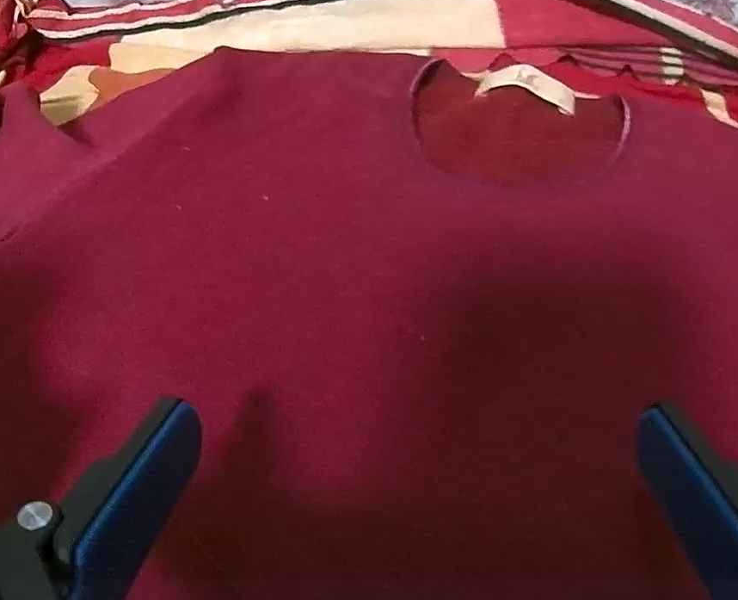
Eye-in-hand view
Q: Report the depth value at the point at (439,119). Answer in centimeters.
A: 22.1 cm from the camera.
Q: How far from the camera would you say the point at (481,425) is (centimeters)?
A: Looks like 13.3 cm.
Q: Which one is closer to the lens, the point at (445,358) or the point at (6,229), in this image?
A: Going with the point at (445,358).
